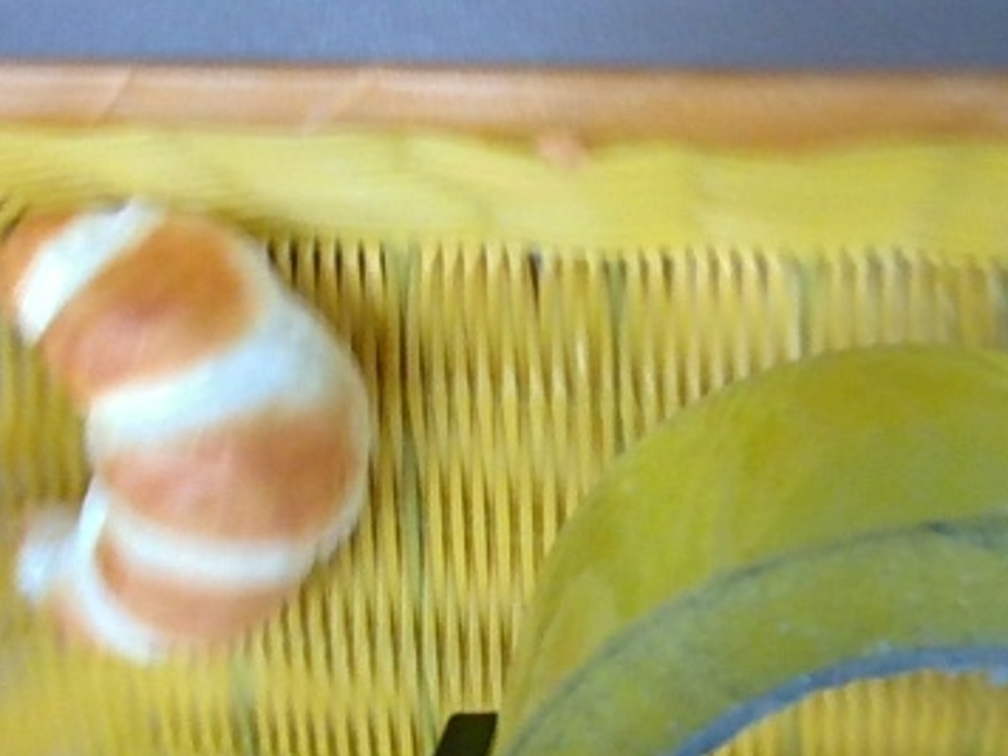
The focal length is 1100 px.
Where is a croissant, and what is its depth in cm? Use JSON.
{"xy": [216, 394], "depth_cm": 20.5}
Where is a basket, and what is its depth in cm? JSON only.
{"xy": [550, 256], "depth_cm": 23.7}
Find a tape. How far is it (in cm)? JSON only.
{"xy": [865, 511], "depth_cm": 11.0}
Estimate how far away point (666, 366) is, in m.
0.244
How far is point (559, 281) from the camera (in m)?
0.241
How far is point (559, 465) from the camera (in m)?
0.253
